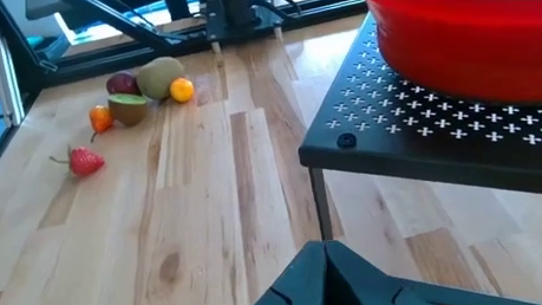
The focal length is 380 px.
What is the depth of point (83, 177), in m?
0.445
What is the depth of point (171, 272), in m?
0.326
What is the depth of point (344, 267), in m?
0.085
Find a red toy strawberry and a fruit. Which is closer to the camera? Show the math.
Red toy strawberry: pixel (86, 162), depth ≈ 43.7 cm
Fruit: pixel (162, 70), depth ≈ 52.6 cm
Depths: 43.7 < 52.6
Closer to the camera: red toy strawberry
